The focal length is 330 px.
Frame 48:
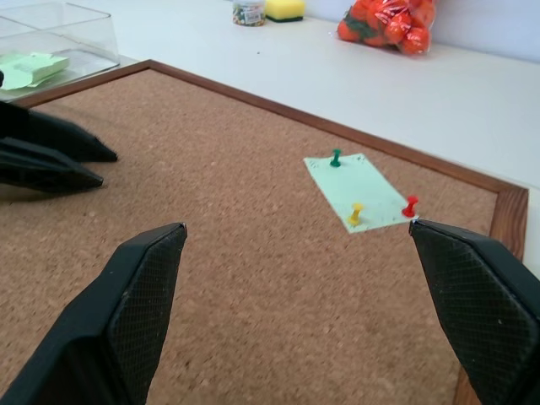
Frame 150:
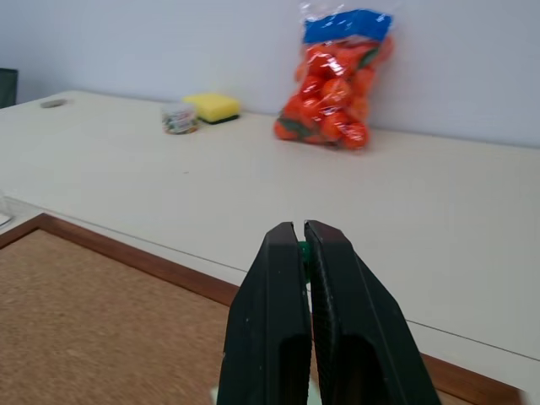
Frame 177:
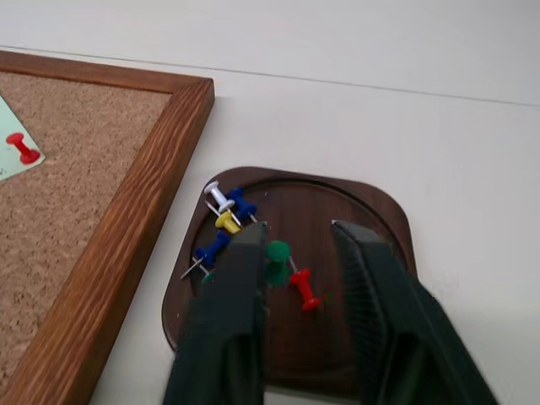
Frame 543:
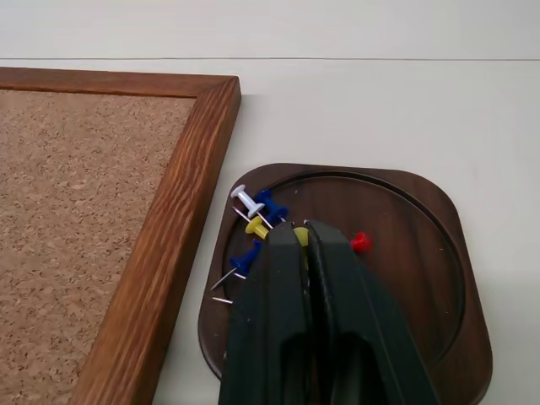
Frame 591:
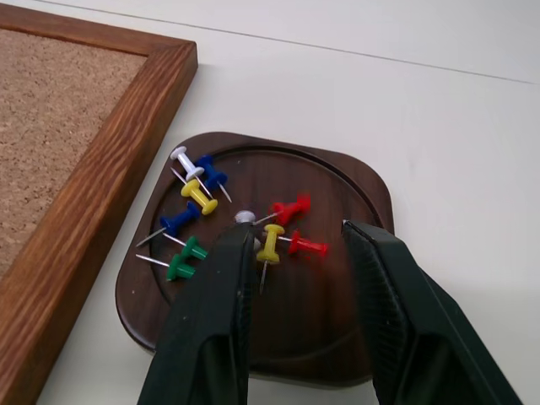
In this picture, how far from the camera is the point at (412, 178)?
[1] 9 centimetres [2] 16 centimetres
[2] 16 centimetres

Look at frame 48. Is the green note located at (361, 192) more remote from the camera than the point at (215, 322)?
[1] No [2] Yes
[2] Yes

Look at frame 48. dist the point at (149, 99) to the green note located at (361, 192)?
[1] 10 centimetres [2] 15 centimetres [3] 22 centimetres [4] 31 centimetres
[3] 22 centimetres

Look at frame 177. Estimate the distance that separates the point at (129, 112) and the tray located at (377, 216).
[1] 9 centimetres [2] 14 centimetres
[2] 14 centimetres

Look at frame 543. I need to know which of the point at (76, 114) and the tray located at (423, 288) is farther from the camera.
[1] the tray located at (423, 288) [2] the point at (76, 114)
[2] the point at (76, 114)

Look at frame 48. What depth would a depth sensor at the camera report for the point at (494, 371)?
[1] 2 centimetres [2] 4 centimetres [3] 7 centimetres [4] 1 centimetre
[3] 7 centimetres

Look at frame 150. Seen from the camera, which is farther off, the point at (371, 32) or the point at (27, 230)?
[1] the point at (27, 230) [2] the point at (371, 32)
[2] the point at (371, 32)

